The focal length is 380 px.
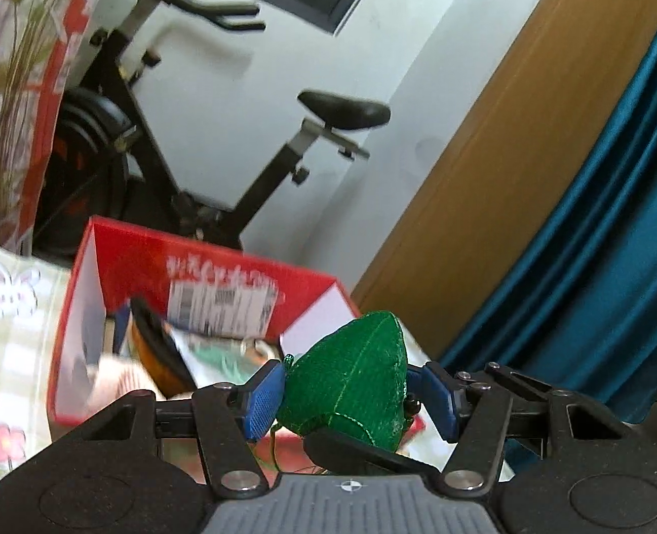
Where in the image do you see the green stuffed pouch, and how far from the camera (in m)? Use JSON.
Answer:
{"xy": [345, 381], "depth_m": 0.133}

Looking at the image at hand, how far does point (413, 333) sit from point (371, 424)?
0.813 m

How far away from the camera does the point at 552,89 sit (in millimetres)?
632

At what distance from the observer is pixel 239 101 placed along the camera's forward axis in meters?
1.143

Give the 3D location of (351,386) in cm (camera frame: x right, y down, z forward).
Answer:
(0.8, 4.3, 13.2)

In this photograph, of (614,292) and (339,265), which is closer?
(614,292)

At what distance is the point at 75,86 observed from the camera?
78.1 centimetres

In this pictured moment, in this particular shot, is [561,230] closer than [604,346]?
No

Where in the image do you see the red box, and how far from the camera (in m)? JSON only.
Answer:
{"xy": [197, 292], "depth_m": 0.411}

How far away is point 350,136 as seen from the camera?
126.0 centimetres

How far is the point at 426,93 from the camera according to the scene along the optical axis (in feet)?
3.296

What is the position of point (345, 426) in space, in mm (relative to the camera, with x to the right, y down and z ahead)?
(6, 56, 124)

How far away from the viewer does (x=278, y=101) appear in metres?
1.168

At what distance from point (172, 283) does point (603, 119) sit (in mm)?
933

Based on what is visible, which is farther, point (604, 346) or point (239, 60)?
point (239, 60)

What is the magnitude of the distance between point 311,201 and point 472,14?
856 mm

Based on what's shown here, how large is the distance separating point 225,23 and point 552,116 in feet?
3.089

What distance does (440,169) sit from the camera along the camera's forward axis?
74.0cm

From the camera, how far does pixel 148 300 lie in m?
0.393
